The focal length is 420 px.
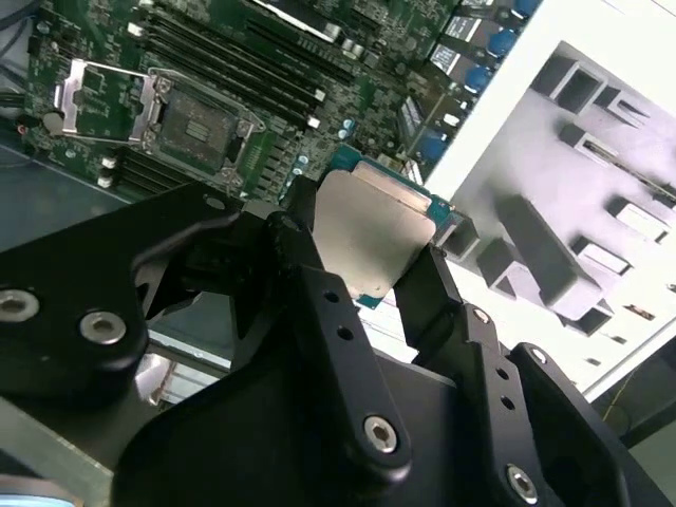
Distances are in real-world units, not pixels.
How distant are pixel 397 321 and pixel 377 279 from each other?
337 mm

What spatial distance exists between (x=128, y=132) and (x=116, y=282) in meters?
0.347

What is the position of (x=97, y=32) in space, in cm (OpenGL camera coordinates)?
(-18.7, 17.2, -32.4)

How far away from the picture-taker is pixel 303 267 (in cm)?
9.0

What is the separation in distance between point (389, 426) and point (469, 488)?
0.76 inches

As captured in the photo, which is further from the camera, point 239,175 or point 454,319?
point 239,175

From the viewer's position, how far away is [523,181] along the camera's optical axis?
379mm

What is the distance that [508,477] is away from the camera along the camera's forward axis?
0.215ft

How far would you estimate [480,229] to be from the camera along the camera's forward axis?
1.338ft

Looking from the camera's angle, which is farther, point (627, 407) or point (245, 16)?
point (627, 407)

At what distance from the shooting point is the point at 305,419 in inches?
2.69

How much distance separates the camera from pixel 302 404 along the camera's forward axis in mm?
71

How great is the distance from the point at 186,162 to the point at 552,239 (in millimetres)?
312

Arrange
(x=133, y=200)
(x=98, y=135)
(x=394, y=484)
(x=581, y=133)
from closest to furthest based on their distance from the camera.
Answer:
1. (x=394, y=484)
2. (x=581, y=133)
3. (x=98, y=135)
4. (x=133, y=200)

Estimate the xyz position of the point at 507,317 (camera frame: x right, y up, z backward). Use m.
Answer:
(0.191, -0.074, -0.464)

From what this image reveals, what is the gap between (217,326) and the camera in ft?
1.618

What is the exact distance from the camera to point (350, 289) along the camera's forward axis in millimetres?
155

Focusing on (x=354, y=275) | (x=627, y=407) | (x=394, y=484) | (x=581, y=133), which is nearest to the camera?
(x=394, y=484)

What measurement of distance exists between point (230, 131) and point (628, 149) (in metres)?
0.344

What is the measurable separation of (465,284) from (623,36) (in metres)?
0.252

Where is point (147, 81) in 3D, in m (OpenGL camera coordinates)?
(-0.150, 0.135, -0.329)

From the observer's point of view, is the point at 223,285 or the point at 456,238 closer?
the point at 223,285

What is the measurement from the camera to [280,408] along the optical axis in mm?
68
